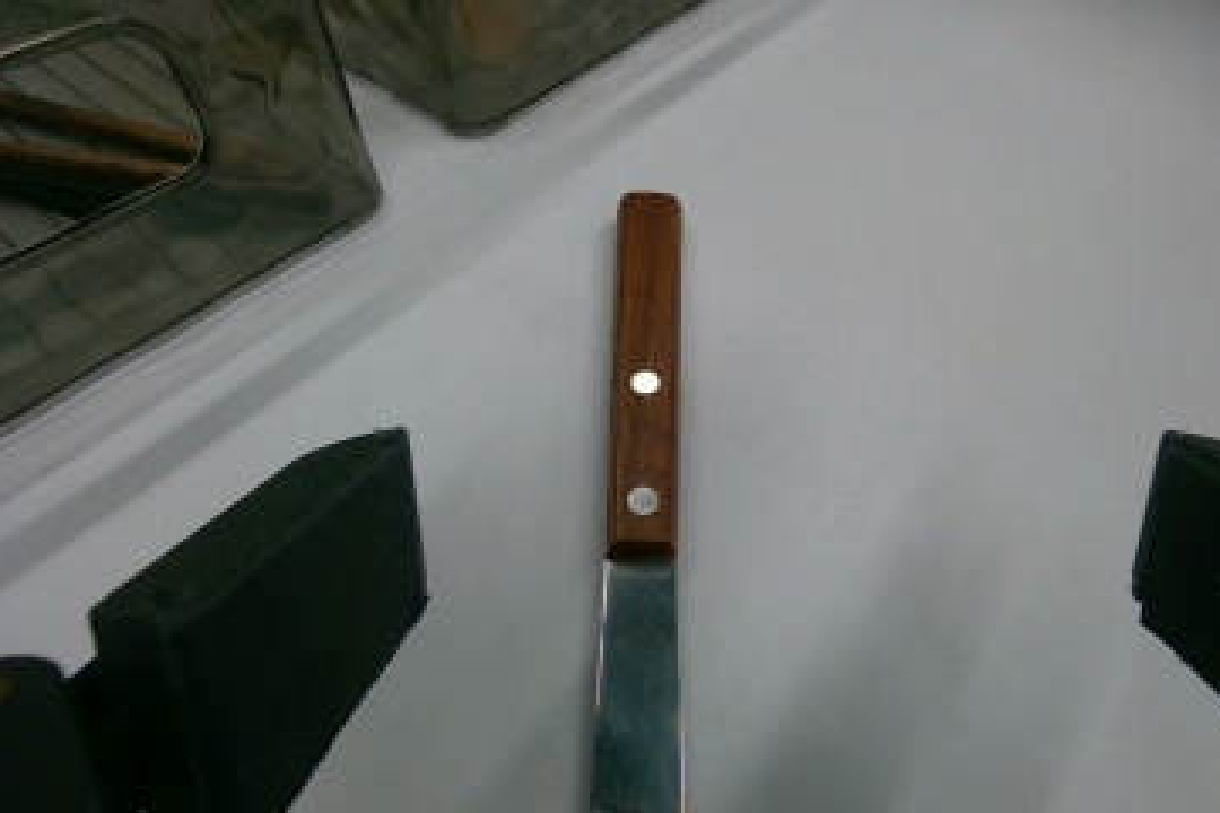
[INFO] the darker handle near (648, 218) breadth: 0.5 in
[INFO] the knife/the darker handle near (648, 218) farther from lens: the darker handle
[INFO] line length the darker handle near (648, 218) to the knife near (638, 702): 4.5 in
